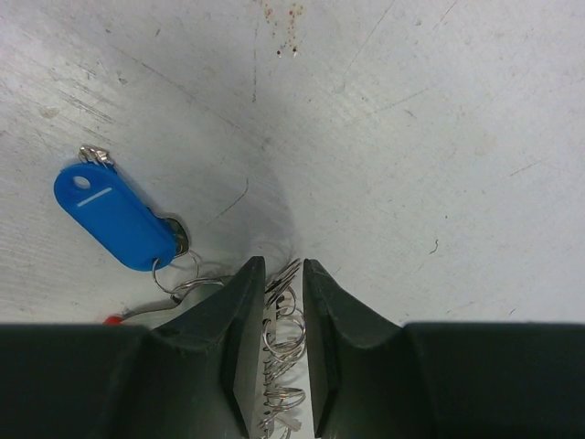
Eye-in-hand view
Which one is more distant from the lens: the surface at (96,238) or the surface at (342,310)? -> surface at (96,238)
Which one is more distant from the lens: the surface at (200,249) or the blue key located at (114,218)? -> surface at (200,249)
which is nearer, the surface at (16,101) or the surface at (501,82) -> surface at (16,101)
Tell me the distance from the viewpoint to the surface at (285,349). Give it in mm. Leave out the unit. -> 197
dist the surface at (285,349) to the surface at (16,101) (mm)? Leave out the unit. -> 161
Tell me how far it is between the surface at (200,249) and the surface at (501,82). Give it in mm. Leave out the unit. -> 142
